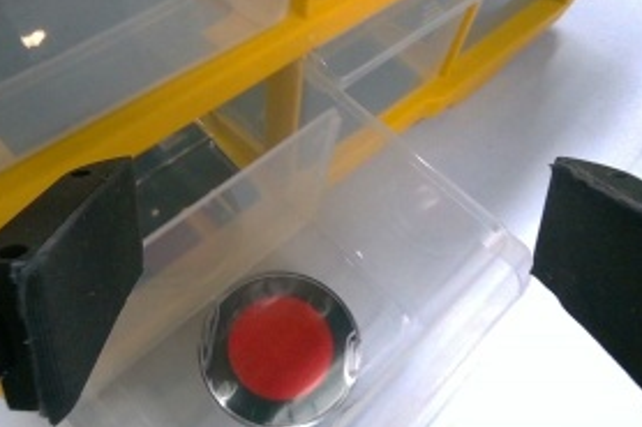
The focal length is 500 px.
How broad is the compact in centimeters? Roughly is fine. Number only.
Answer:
6
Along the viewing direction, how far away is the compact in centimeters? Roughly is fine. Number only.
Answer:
19
